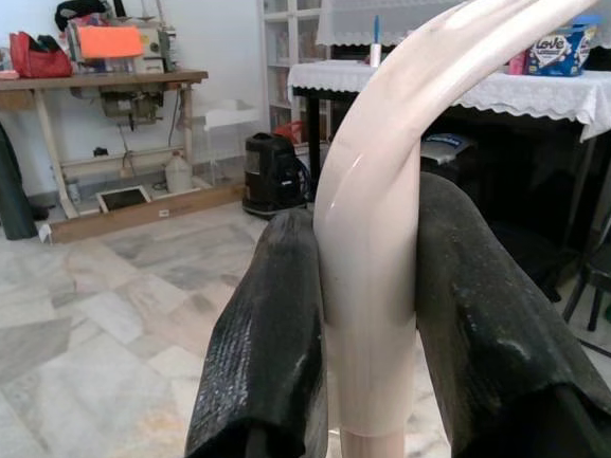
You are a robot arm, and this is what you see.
Input: Would you say the spot at pixel (352, 181) lies more than 20 cm from where the camera is? True or false?
Output: false
Input: What is the distance between the camera and the spot at pixel (344, 214), in centimeters? A rough figure will do.
Output: 7
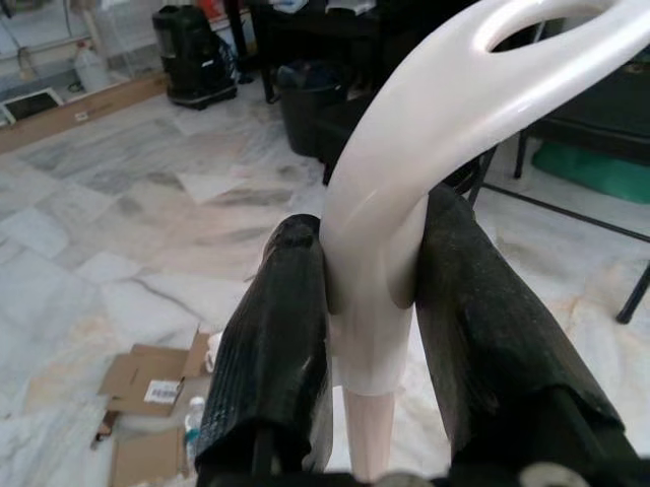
Input: Would you say the spot at pixel (479, 185) lies more than 200 cm from where the camera is? True or false?
Output: false
Input: What is the distance between the camera and the spot at pixel (108, 426), in centimeters? A rough figure will do.
Output: 80
